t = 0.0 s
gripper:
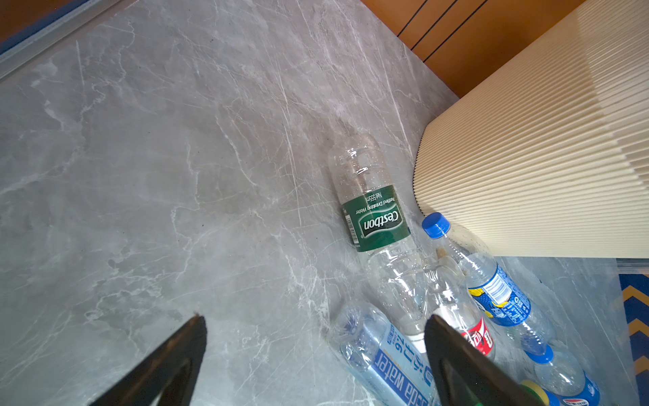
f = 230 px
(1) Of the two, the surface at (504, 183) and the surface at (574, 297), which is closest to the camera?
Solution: The surface at (504, 183), I think.
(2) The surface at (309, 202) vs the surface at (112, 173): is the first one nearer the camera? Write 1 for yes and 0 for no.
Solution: 0
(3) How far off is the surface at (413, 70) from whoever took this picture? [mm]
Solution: Somewhere near 437 millimeters.
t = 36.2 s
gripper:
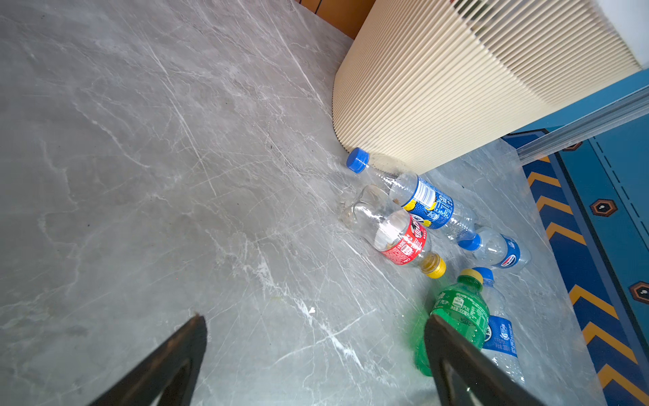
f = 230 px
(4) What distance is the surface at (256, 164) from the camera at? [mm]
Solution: Estimated at 281 millimeters.
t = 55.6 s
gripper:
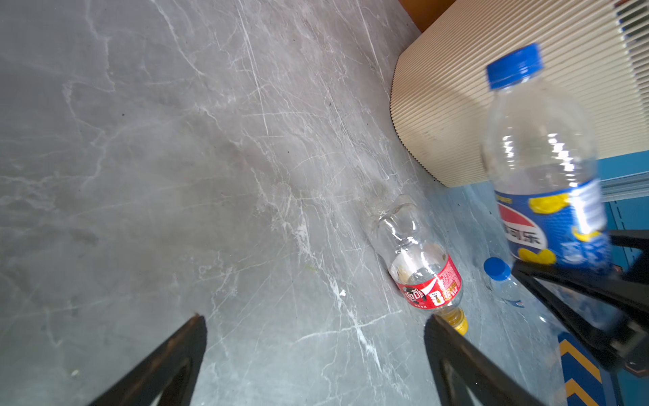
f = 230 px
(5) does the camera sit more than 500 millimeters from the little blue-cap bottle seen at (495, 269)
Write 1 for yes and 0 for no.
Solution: 0
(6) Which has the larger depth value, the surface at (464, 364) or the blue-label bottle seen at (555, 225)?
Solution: The farther one is the blue-label bottle seen at (555, 225).
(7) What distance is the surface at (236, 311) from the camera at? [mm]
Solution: The depth is 164 millimeters.
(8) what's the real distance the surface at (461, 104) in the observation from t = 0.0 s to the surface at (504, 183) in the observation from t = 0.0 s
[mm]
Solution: Just about 156 millimeters.
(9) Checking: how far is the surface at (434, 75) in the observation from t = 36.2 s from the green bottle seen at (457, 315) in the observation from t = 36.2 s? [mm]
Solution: Around 266 millimeters.
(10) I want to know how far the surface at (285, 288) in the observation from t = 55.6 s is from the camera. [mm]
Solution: About 188 millimeters from the camera.
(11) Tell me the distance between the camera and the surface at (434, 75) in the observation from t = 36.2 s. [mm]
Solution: Depth: 231 millimeters.
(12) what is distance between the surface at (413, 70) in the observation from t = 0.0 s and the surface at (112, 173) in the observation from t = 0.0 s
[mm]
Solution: They're about 484 millimeters apart.
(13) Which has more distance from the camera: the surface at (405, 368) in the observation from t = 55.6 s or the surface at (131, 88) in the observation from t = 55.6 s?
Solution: The farther one is the surface at (405, 368) in the observation from t = 55.6 s.
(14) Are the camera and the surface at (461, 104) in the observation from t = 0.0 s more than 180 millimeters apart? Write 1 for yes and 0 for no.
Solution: 1
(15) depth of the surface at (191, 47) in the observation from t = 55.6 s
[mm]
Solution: Its depth is about 185 millimeters.
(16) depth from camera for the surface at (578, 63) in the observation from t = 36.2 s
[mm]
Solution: Estimated at 196 millimeters.
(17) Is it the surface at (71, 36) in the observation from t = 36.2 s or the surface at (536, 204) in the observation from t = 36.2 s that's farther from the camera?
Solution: The surface at (536, 204) in the observation from t = 36.2 s, I'd say.
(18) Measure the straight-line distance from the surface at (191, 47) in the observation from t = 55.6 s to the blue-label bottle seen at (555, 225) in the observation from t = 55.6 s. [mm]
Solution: That's roughly 312 millimeters.
